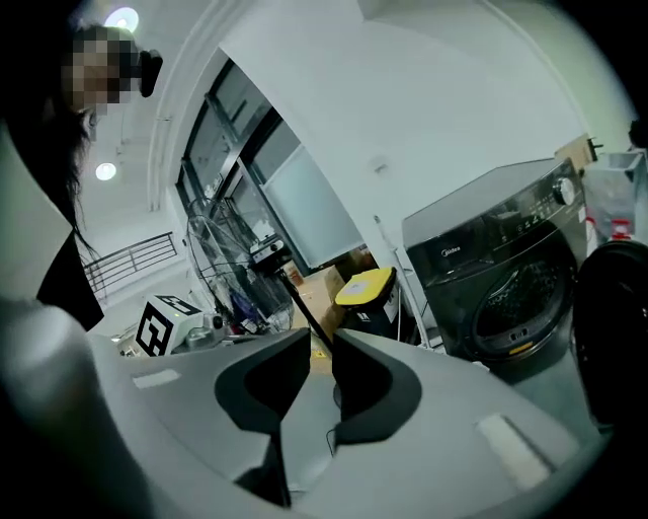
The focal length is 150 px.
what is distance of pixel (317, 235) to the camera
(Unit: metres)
That's 1.76 m.
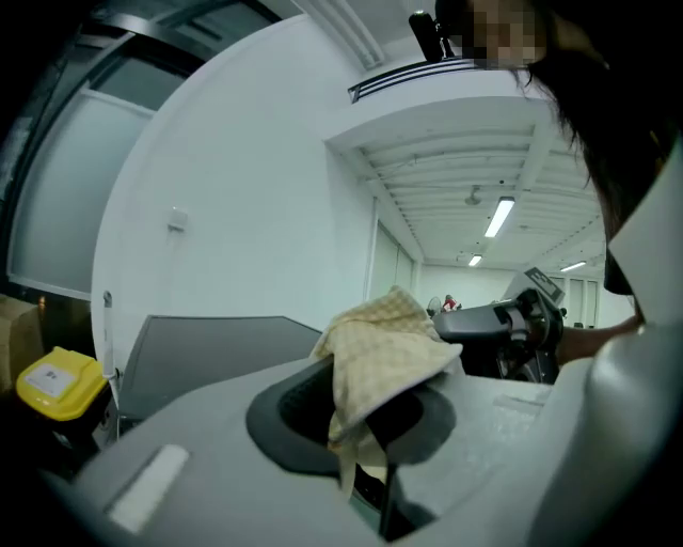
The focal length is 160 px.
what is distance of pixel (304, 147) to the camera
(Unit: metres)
That's 1.08 m.
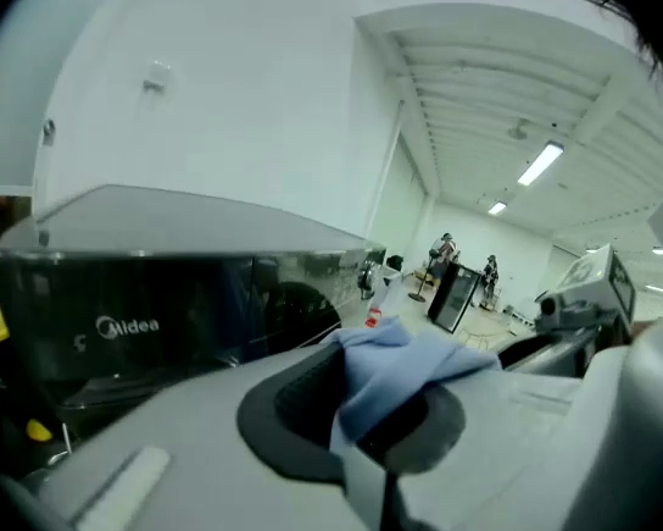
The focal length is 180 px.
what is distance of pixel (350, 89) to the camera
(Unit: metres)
That's 0.98 m.
